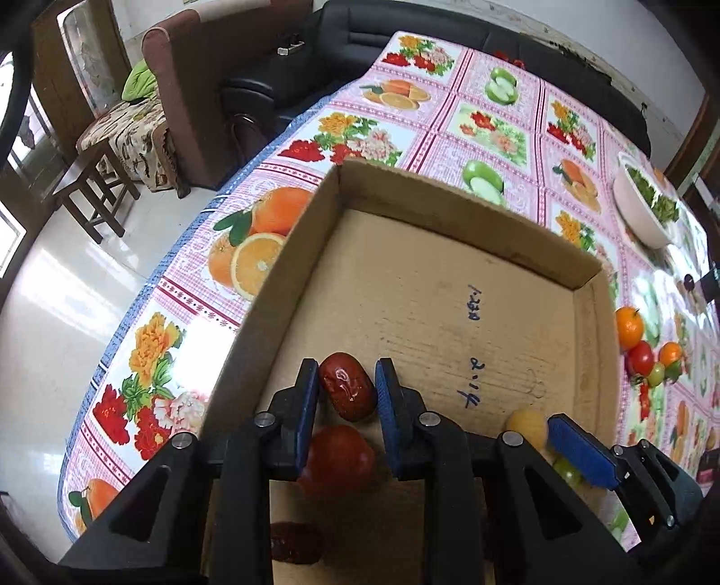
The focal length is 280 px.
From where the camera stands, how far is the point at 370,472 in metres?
0.095

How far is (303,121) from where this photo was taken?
23.7 cm

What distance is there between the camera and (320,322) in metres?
0.146

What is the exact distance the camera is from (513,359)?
0.138m

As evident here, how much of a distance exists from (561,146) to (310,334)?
15.26 inches

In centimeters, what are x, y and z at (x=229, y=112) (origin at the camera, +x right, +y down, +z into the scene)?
(-51.6, -80.7, 95.0)

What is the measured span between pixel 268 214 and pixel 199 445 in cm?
15.0

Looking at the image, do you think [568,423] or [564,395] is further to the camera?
[564,395]

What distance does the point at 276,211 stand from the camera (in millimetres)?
179

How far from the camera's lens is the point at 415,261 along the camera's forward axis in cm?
16.4

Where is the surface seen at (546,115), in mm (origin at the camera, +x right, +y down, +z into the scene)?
(281, -252, 249)

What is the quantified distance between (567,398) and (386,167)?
18.6 centimetres

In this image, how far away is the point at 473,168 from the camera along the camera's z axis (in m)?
0.211

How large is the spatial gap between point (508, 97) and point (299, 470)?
17.21 inches

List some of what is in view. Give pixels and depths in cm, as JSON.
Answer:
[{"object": "dark red date", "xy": [347, 392], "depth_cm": 10.9}, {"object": "red fruit", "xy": [337, 459], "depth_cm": 9.2}]

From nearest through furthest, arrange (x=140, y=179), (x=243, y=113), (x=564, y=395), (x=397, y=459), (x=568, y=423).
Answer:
(x=397, y=459)
(x=568, y=423)
(x=564, y=395)
(x=243, y=113)
(x=140, y=179)

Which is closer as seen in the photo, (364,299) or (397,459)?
(397,459)

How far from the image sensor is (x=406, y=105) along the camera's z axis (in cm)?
24.8
